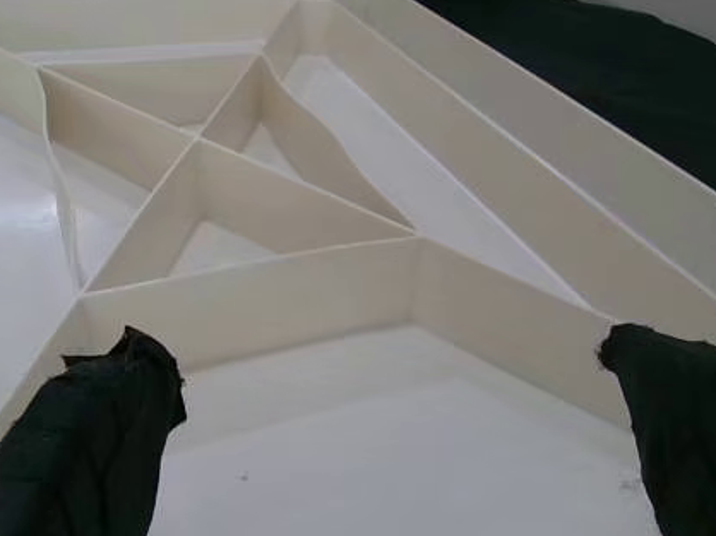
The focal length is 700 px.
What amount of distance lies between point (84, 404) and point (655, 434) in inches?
2.70

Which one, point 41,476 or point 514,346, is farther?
point 514,346

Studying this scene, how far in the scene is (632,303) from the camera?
22.9cm

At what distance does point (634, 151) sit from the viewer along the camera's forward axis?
0.268 meters

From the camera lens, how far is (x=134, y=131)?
257 millimetres

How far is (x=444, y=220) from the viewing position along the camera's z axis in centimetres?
27.1

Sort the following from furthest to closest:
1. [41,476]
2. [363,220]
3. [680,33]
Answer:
1. [680,33]
2. [363,220]
3. [41,476]

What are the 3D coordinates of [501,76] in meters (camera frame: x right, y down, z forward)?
(0.067, -0.089, 0.332)

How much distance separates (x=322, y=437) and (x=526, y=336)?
0.067m

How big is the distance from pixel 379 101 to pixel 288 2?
0.105 m

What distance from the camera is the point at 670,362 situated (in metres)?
0.087

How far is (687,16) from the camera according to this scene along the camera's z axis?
1.762ft

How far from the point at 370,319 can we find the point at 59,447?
0.151m

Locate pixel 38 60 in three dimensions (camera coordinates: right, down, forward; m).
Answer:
(-0.163, -0.105, 0.359)

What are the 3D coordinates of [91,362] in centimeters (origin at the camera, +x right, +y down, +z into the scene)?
(-3.3, 1.2, 8.7)

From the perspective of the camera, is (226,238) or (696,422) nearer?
(696,422)

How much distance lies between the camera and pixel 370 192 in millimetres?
258

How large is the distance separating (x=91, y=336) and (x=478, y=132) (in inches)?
7.30

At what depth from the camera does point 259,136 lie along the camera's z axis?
314 millimetres

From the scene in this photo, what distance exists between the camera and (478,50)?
346 millimetres

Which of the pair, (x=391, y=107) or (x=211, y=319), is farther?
(x=391, y=107)

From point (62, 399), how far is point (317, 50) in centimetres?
36.0

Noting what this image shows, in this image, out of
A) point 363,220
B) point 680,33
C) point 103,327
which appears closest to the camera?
point 103,327
